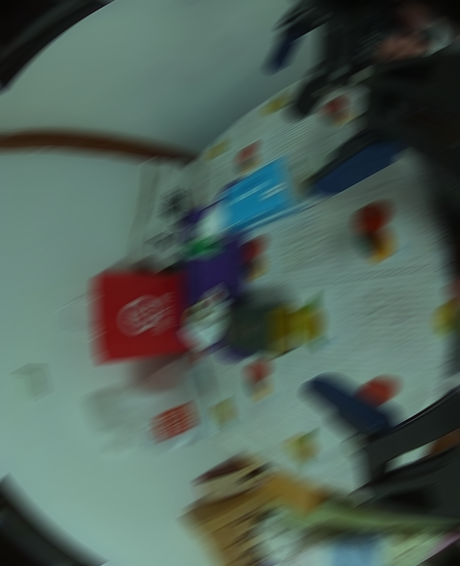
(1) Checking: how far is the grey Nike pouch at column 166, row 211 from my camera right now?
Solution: 55.9 cm
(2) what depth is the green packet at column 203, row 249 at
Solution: 52.9 cm
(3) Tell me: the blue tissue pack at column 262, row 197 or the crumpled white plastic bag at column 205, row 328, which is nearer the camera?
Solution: The blue tissue pack
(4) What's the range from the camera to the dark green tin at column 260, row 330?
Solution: 33.1 cm
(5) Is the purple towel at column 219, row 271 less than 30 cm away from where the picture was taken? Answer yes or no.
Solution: No
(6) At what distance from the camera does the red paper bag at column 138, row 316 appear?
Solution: 51.3 cm
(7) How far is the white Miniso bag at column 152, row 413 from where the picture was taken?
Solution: 40.5 cm
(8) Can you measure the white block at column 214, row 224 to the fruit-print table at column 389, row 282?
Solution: 36.5 cm
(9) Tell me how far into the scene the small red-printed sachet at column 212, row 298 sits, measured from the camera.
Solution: 49.5 cm
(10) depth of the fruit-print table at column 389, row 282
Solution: 24.2 cm
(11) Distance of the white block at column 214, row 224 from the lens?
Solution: 46.3 cm
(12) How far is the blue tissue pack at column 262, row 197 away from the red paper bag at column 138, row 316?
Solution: 41.8 cm
